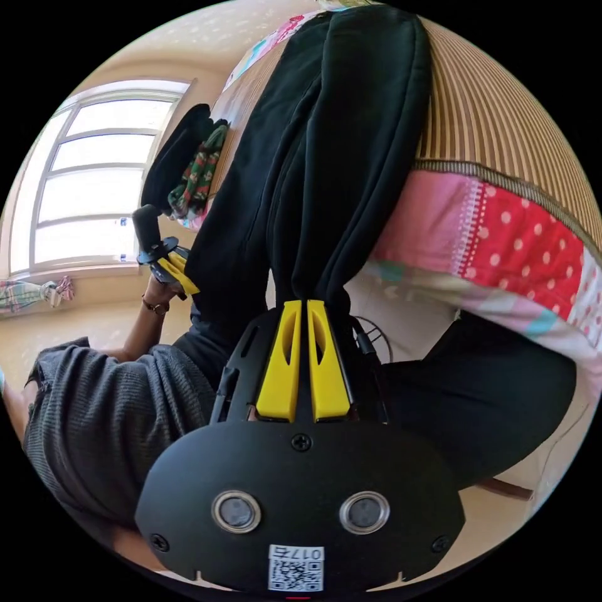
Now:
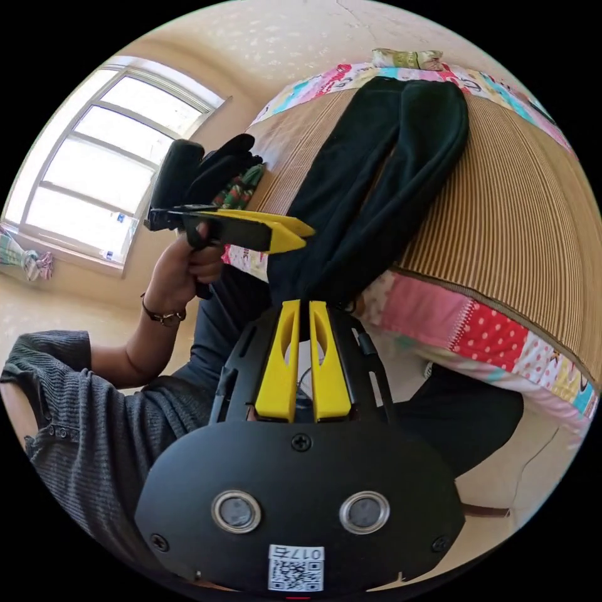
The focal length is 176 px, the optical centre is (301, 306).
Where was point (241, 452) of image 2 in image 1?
on the gripper
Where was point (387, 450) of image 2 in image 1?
on the gripper
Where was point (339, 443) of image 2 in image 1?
on the gripper
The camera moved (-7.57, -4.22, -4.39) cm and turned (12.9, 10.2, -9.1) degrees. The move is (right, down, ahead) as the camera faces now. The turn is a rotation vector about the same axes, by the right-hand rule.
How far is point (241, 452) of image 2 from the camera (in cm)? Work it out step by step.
Same point in image 1: it moves with the camera, so can't triangulate
Depth by eye ≈ 4.0 cm
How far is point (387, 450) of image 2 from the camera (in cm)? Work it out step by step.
Same point in image 1: it moves with the camera, so can't triangulate
Depth by eye ≈ 3.9 cm
